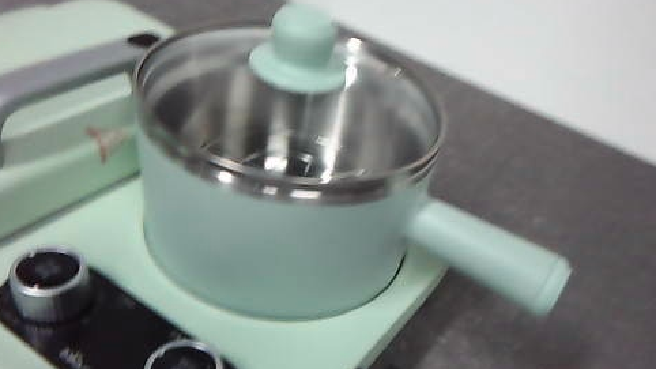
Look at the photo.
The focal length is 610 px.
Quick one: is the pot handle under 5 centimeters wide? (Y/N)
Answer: Y
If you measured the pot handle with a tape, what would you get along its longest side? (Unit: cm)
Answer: 7.9 centimeters
